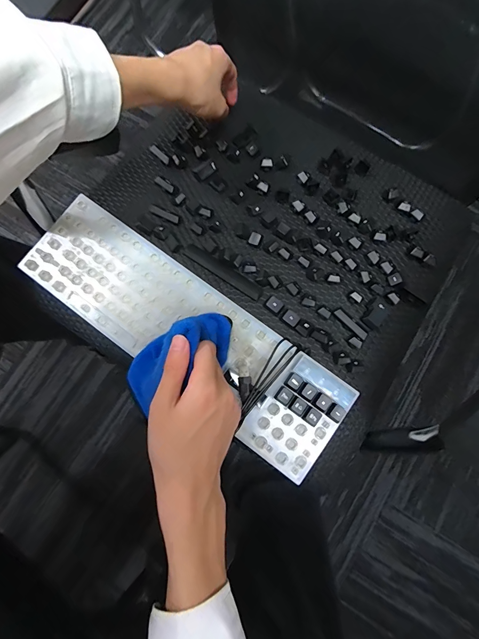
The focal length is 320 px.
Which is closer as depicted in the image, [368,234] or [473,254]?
[368,234]

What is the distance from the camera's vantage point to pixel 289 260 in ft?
1.403

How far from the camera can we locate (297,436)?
14.40 inches

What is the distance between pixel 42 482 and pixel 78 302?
0.659 metres

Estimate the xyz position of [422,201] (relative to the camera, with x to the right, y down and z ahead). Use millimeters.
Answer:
(255, -164, 452)

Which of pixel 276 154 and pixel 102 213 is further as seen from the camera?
pixel 276 154

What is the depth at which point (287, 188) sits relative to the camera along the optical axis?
1.469 ft

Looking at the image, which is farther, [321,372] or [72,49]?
[321,372]

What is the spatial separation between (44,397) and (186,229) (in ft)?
2.247

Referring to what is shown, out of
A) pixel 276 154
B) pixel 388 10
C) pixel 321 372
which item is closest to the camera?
pixel 321 372

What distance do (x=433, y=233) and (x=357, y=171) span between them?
136 millimetres

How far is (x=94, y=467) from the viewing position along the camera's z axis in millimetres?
833

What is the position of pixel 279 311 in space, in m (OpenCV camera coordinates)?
(0.050, -0.010, 0.403)

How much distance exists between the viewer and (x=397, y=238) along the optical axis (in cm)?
43.7

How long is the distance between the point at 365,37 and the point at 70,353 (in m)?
1.166

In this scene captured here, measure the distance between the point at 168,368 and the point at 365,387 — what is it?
24.5 centimetres

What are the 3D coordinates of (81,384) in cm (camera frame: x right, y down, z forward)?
(-41.6, 17.3, 85.6)

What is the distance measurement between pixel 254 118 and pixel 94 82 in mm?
290

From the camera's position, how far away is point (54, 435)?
32.59 inches

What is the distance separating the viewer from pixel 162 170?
453 millimetres

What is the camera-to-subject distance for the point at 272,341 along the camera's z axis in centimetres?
38.2

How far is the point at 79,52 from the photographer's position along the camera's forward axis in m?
0.230

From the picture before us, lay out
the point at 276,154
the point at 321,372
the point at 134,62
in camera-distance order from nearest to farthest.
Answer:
the point at 134,62 → the point at 321,372 → the point at 276,154
